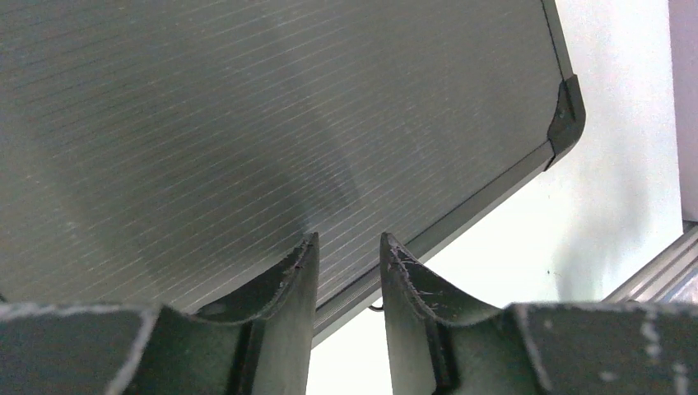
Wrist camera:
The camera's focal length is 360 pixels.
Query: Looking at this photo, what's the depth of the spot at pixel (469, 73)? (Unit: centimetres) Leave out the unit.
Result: 18.7
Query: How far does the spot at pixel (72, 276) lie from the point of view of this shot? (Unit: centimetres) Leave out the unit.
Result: 10.7
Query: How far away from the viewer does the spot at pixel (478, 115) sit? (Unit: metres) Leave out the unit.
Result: 0.191
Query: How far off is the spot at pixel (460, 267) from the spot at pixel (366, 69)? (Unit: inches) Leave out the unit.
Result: 9.2
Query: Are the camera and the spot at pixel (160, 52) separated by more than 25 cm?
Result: No
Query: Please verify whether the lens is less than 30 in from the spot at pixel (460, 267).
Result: Yes
